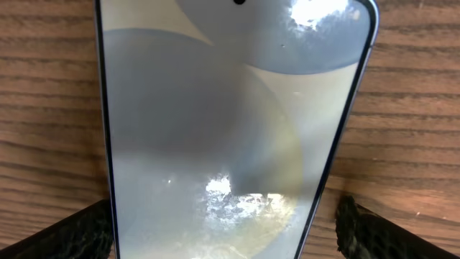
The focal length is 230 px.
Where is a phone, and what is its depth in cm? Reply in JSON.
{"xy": [231, 74], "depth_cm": 7.2}
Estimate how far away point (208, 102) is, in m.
0.076
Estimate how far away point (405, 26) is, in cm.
7.1
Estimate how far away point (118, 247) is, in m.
0.103
